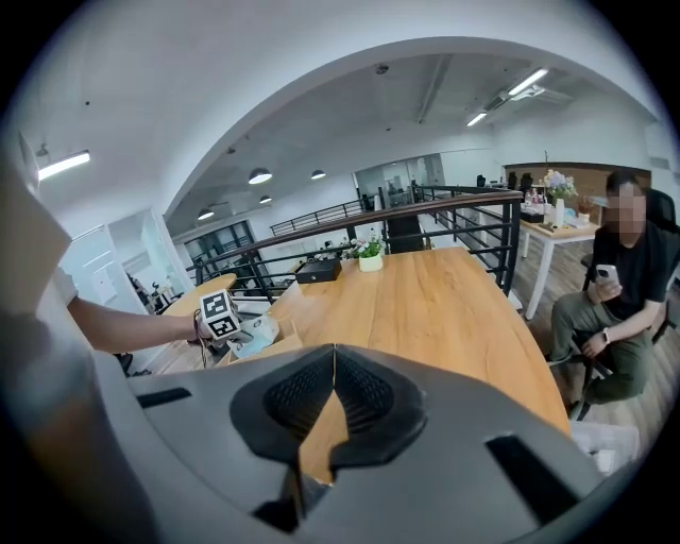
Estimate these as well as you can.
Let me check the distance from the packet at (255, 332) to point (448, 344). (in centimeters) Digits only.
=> 54
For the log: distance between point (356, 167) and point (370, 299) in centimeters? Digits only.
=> 643
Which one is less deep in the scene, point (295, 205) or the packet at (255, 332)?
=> packet at (255, 332)
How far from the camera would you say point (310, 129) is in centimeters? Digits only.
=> 369
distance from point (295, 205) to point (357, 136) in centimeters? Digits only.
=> 388
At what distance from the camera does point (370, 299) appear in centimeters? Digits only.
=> 63
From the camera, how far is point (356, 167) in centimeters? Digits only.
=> 559
